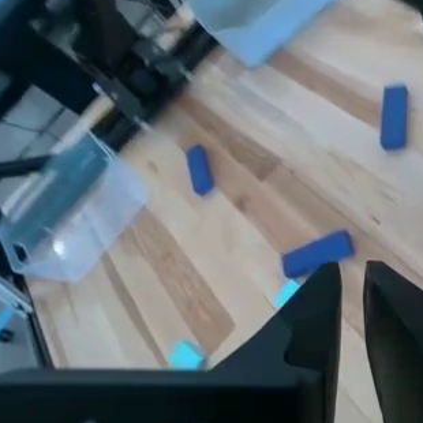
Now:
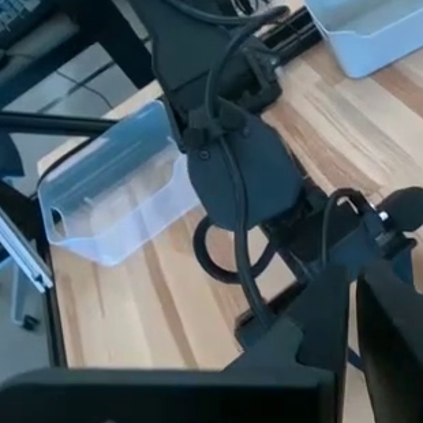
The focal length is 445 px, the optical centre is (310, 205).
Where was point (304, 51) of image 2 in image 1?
[208, 53]
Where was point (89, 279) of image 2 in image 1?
[61, 297]
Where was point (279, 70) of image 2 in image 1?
[189, 75]
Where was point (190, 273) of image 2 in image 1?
[141, 272]
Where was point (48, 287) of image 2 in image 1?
[29, 312]
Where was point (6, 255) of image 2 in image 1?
out of view
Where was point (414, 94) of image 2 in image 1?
[302, 70]
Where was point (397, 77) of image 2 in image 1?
[286, 57]
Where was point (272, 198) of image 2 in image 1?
moved
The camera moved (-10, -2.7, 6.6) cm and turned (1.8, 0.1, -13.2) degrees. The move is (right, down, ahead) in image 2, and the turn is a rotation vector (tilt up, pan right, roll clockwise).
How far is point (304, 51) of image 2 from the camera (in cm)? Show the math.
Same point in image 1: (208, 53)
Lens distortion: small
With the camera's turn undone = (208, 53) rotated by (-1.8, -0.1, 13.2) degrees = (244, 49)
Disparity in x = 244 − 304 = -60 px
Pixels from centre = 244 − 310 = -66 px
Depth = (focal length × move right − pixels from centre × move ahead) ÷ disparity = (445 × (-10) − (-66) × 6.6) ÷ (-60) = (-4450 − (-435.6)) ÷ (-60) = -4014.4 ÷ (-60) = 66.9 cm
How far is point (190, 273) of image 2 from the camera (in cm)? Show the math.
Same point in image 1: (141, 272)
Lens distortion: small
With the camera's turn undone = (141, 272) rotated by (-1.8, -0.1, 13.2) degrees = (127, 246)
Disparity in x = 127 − 190 = -63 px
Pixels from centre = 127 − 310 = -183 px
Depth = (focal length × move right − pixels from centre × move ahead) ÷ disparity = (445 × (-10) − (-183) × 6.6) ÷ (-63) = (-4450 − (-1207.8)) ÷ (-63) = -3242.2 ÷ (-63) = 51.5 cm
